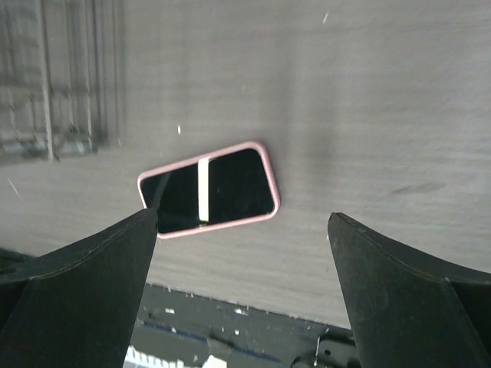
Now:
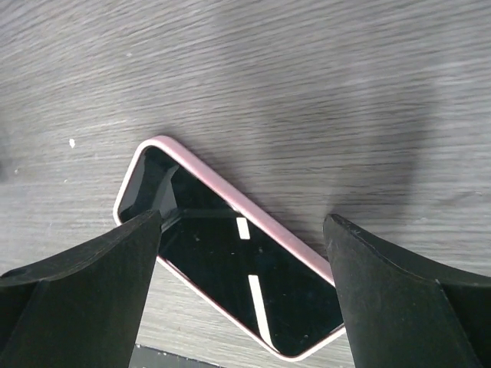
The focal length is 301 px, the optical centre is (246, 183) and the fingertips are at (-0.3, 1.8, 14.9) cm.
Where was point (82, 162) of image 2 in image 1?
[182, 143]
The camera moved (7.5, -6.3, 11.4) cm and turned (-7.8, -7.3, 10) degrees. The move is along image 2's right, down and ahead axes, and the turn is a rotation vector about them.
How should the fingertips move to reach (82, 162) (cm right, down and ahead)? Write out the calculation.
Same point in image 1: (182, 143)
Lens distortion: small
With the camera's turn undone = (182, 143) rotated by (7.8, 7.3, -10) degrees = (210, 110)
Parallax in x = 210 − 82 = 128 px
Pixels from centre = 210 − 246 = -36 px
Depth = (focal length × move right − pixels from centre × move ahead) / parallax = (301 × 7.5 − (-36) × 11.4) / 128 = (2257.5 − (-410.4)) / 128 = 2667.9 / 128 = 20.8 cm
Right of the camera = (x − centre x) × depth / focal length = (82 − 246) × 20.8 / 301 = -11.3 cm
Down from the camera = (y − centre y) × depth / focal length = (162 − 183) × 20.8 / 301 = -1.5 cm
From the fingertips = (right, down, depth) − fingertips = (-11.3, -1.5, 20.8) − (-0.3, 1.8, 14.9) = (-11.0, -3.3, 5.9) cm
Would the fingertips close on that exact spot? no
